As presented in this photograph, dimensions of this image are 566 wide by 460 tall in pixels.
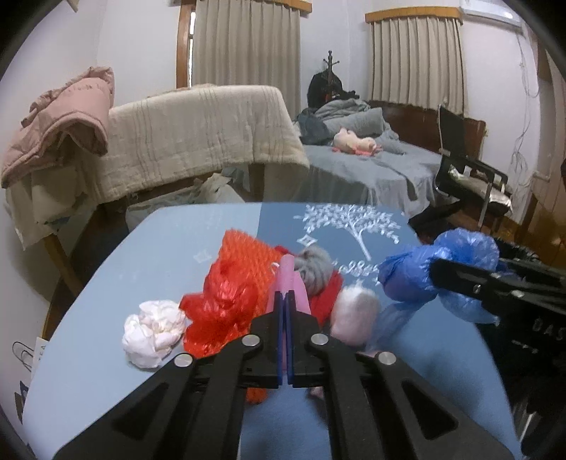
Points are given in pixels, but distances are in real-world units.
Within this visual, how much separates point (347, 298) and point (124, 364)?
233mm

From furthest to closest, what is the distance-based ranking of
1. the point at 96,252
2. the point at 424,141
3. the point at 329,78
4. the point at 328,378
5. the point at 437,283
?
1. the point at 329,78
2. the point at 424,141
3. the point at 96,252
4. the point at 437,283
5. the point at 328,378

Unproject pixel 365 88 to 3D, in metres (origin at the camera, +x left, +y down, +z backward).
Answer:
(-1.239, -2.282, -2.490)

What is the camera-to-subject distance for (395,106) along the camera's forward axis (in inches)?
85.82

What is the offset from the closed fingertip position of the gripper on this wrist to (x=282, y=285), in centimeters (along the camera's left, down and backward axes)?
(0.0, -0.7, -0.2)

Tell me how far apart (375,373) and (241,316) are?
0.13m

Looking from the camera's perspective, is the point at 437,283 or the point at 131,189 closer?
the point at 437,283

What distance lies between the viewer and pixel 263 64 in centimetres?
201.5

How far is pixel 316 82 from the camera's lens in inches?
94.70

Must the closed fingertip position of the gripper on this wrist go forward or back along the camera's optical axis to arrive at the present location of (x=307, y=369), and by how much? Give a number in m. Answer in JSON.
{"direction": "back", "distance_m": 0.063}

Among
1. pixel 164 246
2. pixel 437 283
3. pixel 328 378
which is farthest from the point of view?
pixel 164 246

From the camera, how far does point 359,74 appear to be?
95.78 inches

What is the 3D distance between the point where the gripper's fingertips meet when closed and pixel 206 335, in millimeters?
79

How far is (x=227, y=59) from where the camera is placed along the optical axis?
1793 mm

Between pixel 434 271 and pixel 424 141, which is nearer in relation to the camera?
pixel 434 271

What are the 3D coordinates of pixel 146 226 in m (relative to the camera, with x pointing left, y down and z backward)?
(0.285, -0.030, -0.387)

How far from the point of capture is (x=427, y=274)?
4.67 inches

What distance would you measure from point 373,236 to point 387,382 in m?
0.33

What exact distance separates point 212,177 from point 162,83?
4.332 ft

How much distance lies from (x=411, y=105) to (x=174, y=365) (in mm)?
3079

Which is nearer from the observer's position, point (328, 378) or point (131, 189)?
point (328, 378)

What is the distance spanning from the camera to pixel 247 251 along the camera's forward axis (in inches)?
9.17

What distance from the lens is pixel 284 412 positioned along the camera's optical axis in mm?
136

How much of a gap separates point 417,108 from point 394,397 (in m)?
3.00

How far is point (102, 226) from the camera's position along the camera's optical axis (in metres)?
1.36

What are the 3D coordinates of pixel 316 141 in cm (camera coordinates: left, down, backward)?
(-26.0, -76.4, -153.1)

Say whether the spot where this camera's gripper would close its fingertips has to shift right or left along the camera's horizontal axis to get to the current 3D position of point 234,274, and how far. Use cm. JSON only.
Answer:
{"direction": "left", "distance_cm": 3.9}
